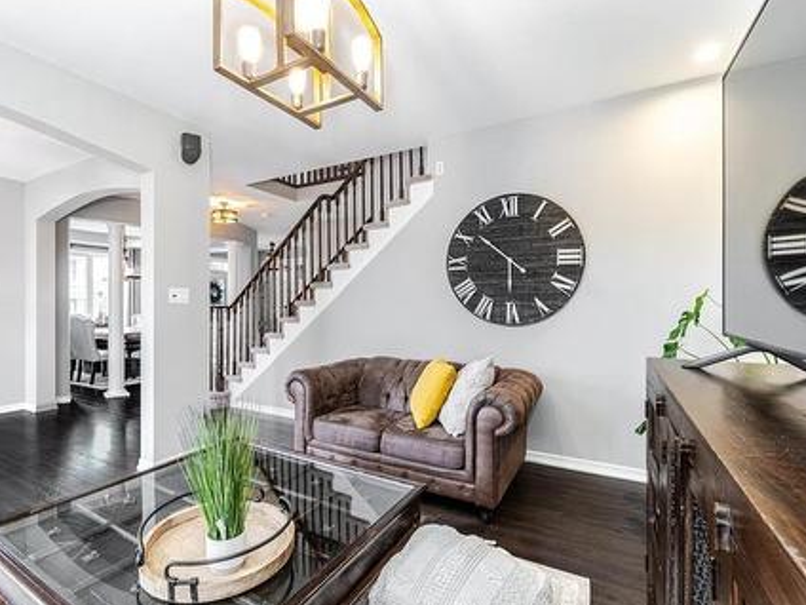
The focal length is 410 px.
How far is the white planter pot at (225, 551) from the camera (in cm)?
115.1
